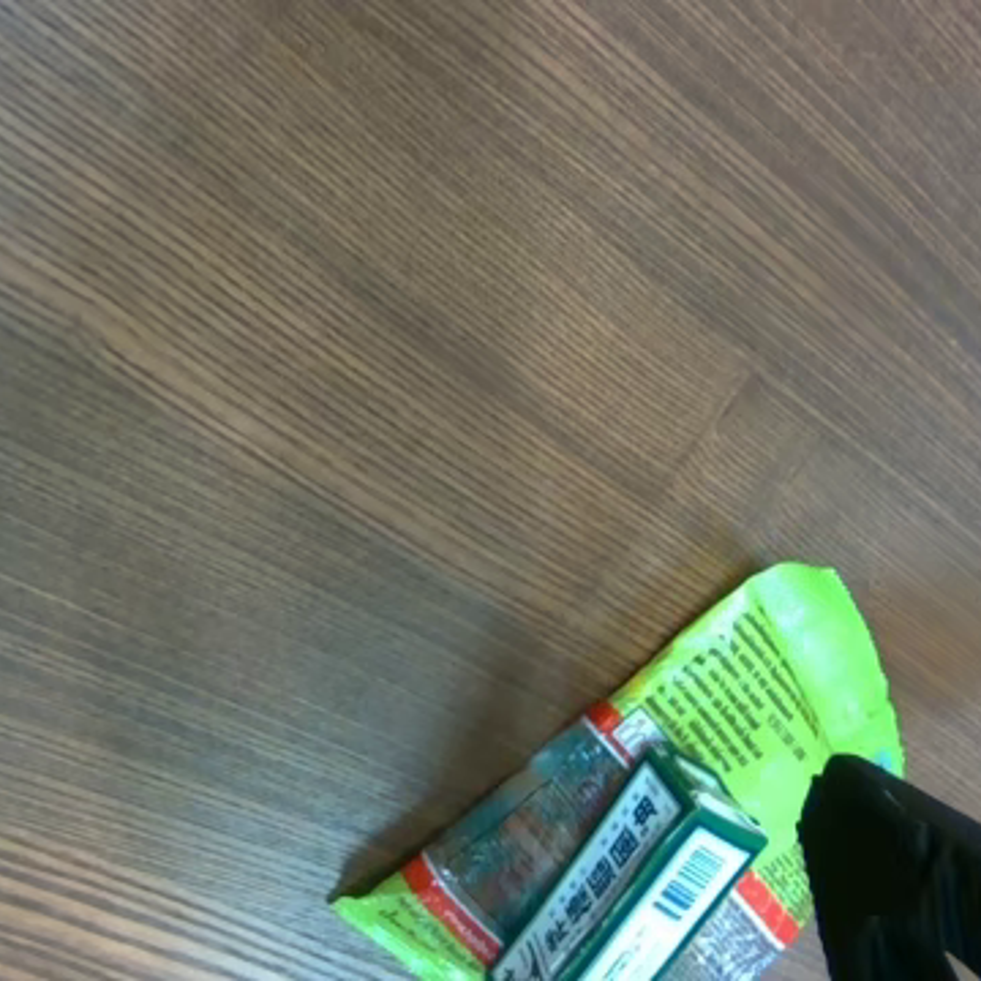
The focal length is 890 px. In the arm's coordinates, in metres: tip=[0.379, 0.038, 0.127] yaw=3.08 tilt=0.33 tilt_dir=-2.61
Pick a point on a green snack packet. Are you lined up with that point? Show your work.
Green snack packet: pixel (758, 693)
Going straight down, the gripper lands at: (218, 478)
Error right in the image ~ 0.164 m
Error up in the image ~ -0.077 m
Image right, in the arm's axes = (cos(yaw), sin(yaw)) = (cos(3.08), sin(3.08)) = (-0.998, 0.062)
Image up, in the arm's axes = (-sin(yaw), cos(yaw)) = (-0.062, -0.998)
Move = error right * image right + error up * image up = 0.164 * (-0.998, 0.062) + (-0.077) * (-0.062, -0.998) = (-0.159, 0.087) m
Target = tip + move = (0.379, 0.038) + (-0.159, 0.087) = (0.220, 0.125) m
Length of the move = sqrt((-0.159)**2 + 0.087**2) = 0.181 m
Lined up (within 0.02 m)? 0.181 >= 0.02, so no
